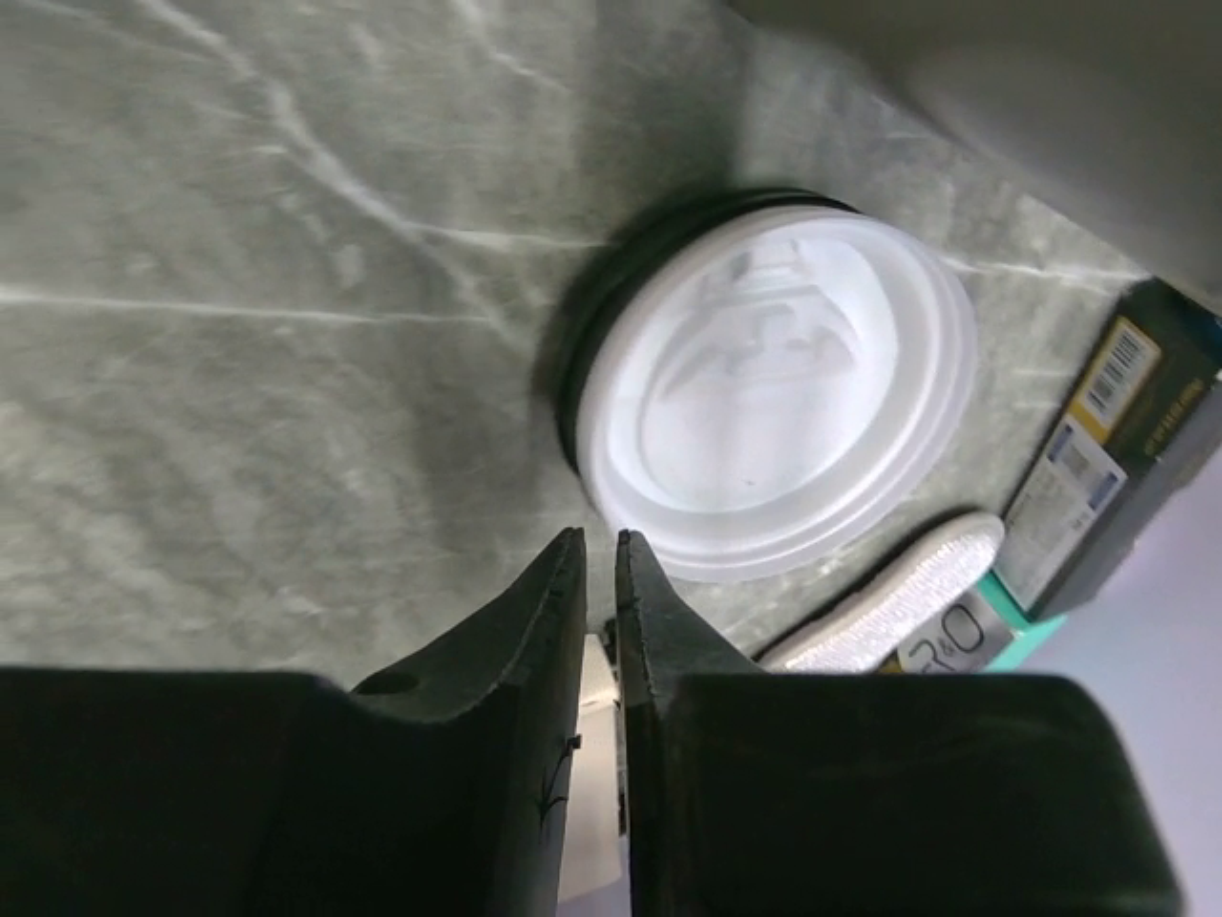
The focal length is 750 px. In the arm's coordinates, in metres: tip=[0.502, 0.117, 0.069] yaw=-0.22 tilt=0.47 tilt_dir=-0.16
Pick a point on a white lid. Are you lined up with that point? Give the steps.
White lid: at (778, 386)
Spot straight below the gripper: (507, 386)
Offset right in the image ≈ 0.057 m
Offset up in the image ≈ 0.001 m
Image right, in the arm's axes = (cos(yaw), sin(yaw)) = (cos(-0.22), sin(-0.22)) = (0.976, -0.218)
Image up, in the arm's axes = (-sin(yaw), cos(yaw)) = (0.218, 0.976)
Move = offset right × image right + offset up × image up = 0.057 × (0.976, -0.218) + 0.001 × (0.218, 0.976) = (0.056, -0.011) m
New position = tip + move = (0.502, 0.117) + (0.056, -0.011) = (0.558, 0.106) m
Distance to move = √(0.056² + (-0.011)²) = 0.057 m
Lined up (within 0.02 m)? 0.057 ≥ 0.02, so no
